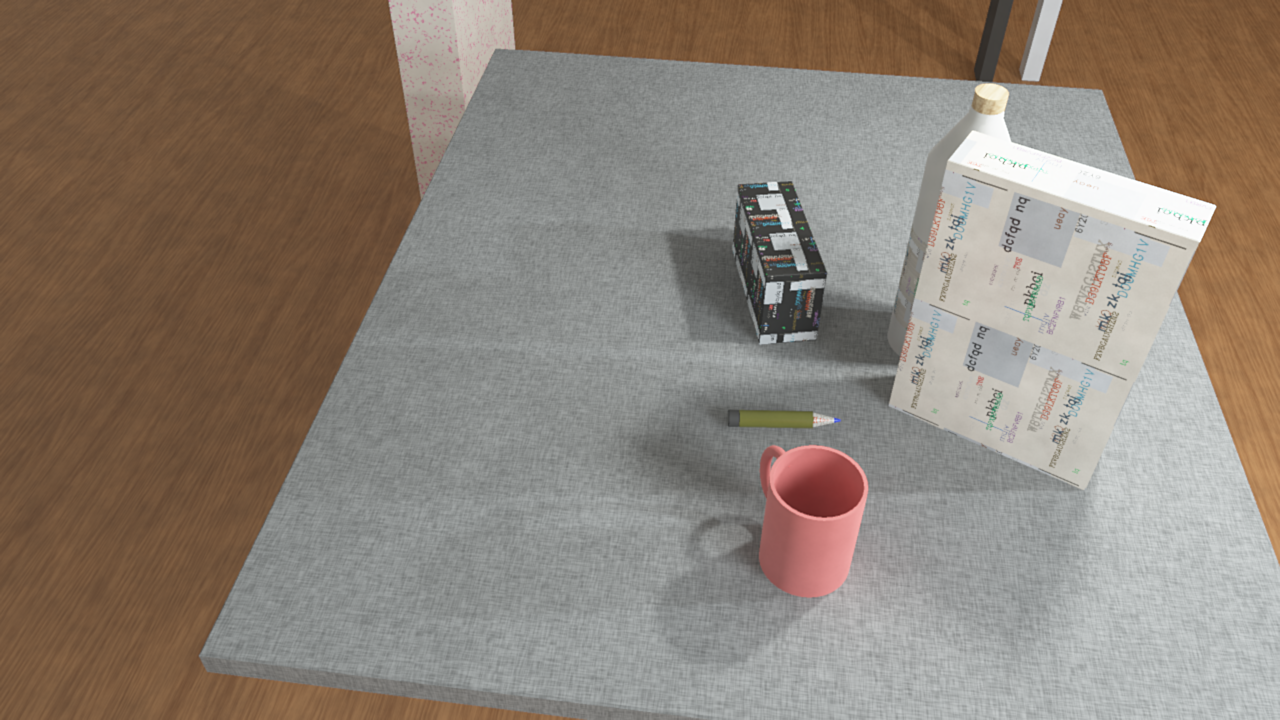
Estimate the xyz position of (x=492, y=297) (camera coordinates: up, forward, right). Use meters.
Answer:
(0.073, 1.240, -0.173)

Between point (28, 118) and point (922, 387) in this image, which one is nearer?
point (922, 387)

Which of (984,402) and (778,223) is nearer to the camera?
(984,402)

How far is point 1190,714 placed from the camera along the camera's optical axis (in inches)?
33.93

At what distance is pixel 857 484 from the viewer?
2.999ft

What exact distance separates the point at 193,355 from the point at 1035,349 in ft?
5.976

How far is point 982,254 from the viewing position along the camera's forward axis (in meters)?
0.941

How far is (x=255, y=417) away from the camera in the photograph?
2106mm

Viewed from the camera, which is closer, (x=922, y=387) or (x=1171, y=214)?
(x=1171, y=214)

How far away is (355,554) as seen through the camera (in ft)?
3.189

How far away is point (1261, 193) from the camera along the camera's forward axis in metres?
2.698

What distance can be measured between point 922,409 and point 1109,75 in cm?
249.8

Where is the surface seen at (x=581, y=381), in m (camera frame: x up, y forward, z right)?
(-0.023, 1.139, -0.063)

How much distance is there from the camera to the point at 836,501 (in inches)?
37.67

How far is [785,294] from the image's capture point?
1.135 metres

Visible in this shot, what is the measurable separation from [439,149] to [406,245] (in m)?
0.887

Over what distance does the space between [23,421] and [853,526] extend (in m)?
1.849

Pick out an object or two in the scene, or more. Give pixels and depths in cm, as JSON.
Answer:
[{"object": "box", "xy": [1040, 302], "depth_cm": 93.6}, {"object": "mug", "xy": [802, 539], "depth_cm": 88.7}]
